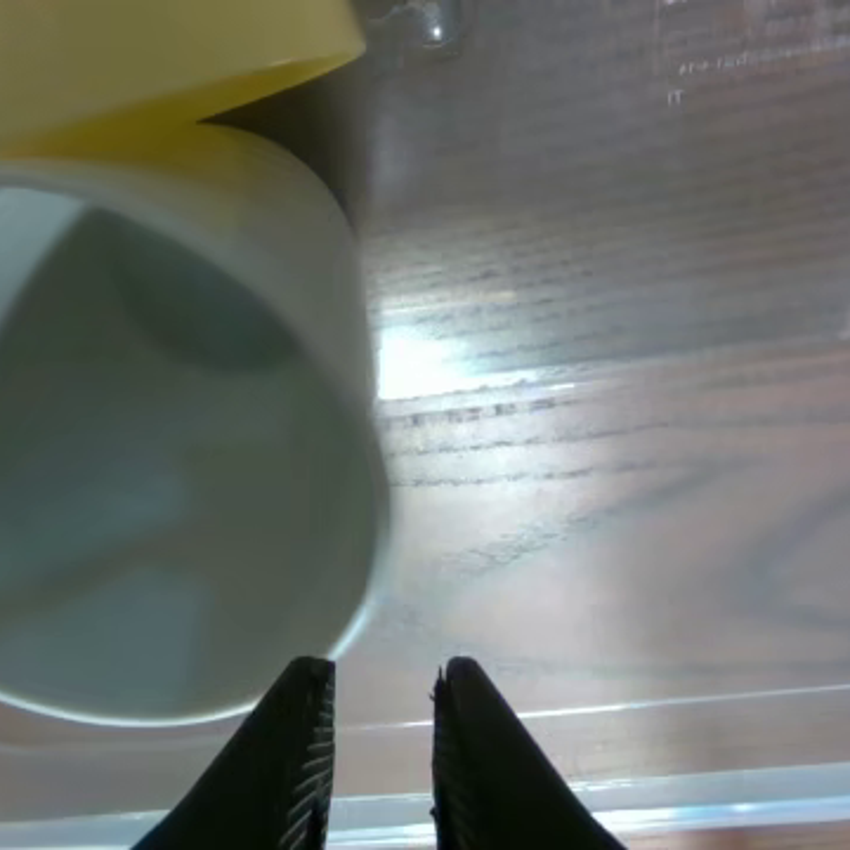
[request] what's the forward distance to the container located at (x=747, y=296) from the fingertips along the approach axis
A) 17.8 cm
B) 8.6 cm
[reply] B
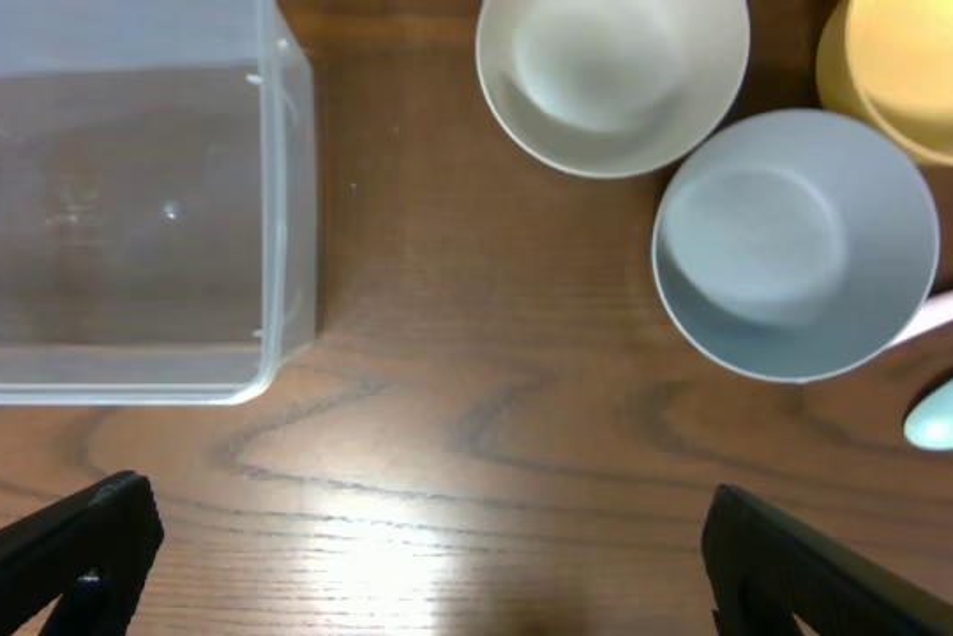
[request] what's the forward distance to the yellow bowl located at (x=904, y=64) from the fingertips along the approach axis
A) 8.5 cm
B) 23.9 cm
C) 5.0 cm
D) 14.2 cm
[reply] B
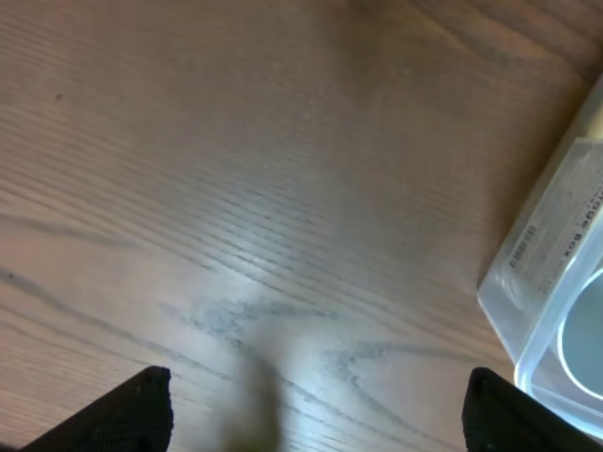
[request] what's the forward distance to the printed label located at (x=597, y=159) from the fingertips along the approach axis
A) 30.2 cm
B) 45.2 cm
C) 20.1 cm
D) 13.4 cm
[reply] D
